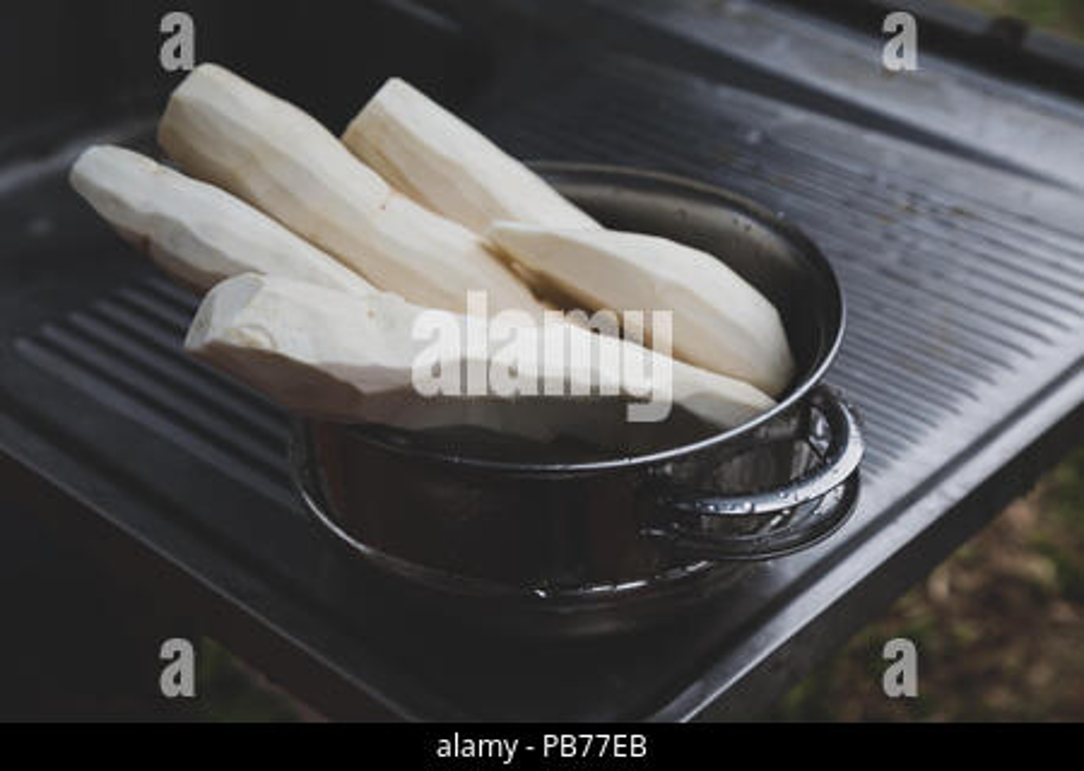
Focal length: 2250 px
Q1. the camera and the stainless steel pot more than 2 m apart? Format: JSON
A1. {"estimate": false}

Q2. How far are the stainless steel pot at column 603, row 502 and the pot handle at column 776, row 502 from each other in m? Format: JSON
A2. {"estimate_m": 0.063}

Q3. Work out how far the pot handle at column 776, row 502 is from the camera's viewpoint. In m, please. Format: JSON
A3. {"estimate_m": 0.824}

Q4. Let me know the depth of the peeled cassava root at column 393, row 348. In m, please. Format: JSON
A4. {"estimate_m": 0.811}

